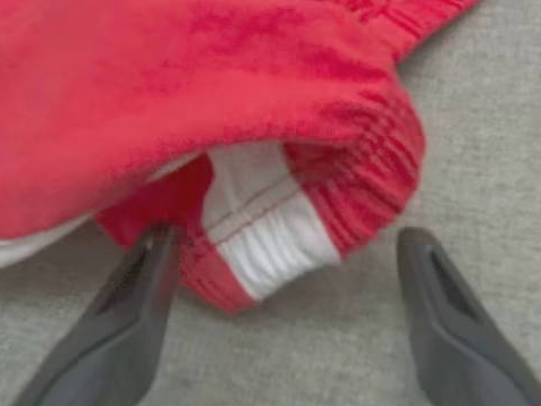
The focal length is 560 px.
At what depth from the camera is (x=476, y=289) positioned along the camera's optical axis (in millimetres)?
107

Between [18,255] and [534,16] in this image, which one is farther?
[534,16]

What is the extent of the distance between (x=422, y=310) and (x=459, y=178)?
0.048m

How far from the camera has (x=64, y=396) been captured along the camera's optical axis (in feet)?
0.234

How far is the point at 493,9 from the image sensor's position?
165mm

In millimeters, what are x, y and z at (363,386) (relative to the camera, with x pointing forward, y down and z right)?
(100, 33, 17)

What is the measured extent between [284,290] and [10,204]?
0.190 feet

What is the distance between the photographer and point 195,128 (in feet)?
0.313

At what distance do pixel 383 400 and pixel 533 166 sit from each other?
6.5 centimetres

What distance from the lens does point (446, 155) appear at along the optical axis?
129mm

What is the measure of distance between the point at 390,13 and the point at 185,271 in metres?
0.091

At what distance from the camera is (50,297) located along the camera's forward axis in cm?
12.4

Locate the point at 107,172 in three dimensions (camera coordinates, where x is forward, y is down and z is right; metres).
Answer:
(0.101, -0.006, -0.029)

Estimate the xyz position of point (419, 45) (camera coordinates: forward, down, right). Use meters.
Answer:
(0.158, -0.046, 0.043)

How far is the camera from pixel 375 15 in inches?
5.97

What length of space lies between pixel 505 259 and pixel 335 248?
38 millimetres

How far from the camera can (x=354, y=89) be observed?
0.096 metres

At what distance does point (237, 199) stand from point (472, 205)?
5.2cm

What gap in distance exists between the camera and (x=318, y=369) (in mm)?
103
